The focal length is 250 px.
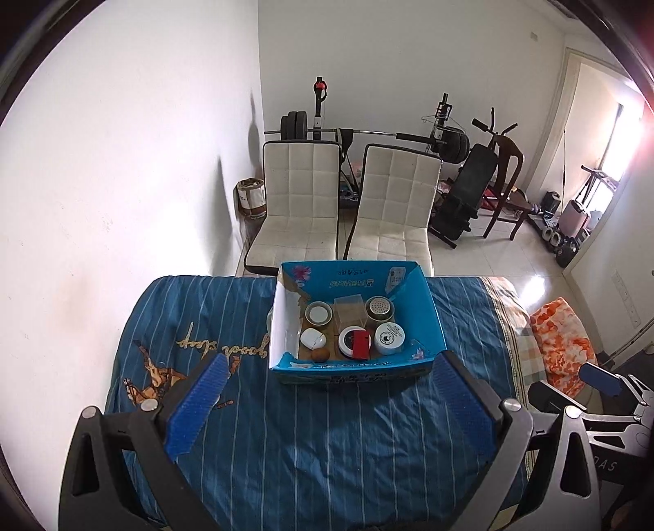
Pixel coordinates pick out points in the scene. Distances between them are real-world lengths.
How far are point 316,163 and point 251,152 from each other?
0.787 meters

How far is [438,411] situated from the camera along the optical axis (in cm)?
45.8

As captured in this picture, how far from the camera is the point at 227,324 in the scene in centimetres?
57.3

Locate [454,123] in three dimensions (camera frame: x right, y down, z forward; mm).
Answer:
(1038, -1275, 1598)

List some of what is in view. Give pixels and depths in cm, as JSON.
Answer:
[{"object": "red-lidded jar", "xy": [354, 342], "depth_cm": 52.7}, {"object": "striped blue bedspread", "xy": [327, 441], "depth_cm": 42.2}, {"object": "brown ball", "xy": [320, 354], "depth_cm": 51.3}]

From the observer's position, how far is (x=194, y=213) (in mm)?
938

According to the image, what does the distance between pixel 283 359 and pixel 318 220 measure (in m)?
0.952

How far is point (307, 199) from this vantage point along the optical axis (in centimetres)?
127.0

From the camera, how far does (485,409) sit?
6.6 centimetres

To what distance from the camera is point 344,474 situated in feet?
1.237

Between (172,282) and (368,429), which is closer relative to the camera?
(368,429)

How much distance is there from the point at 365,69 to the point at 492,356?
2.097 meters

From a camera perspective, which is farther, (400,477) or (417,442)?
(417,442)

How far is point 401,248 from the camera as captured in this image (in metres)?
1.199

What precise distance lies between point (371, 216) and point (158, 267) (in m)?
1.054

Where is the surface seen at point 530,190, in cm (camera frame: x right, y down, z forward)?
(244.8, -105.4, 218.4)

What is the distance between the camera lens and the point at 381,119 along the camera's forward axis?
1798mm

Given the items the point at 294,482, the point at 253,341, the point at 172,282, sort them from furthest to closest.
the point at 172,282 > the point at 253,341 > the point at 294,482
